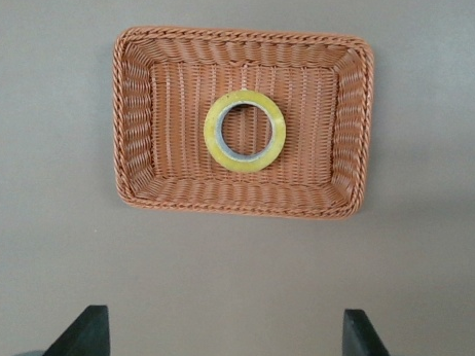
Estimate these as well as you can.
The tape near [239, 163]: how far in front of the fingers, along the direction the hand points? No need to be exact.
405 millimeters
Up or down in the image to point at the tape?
up
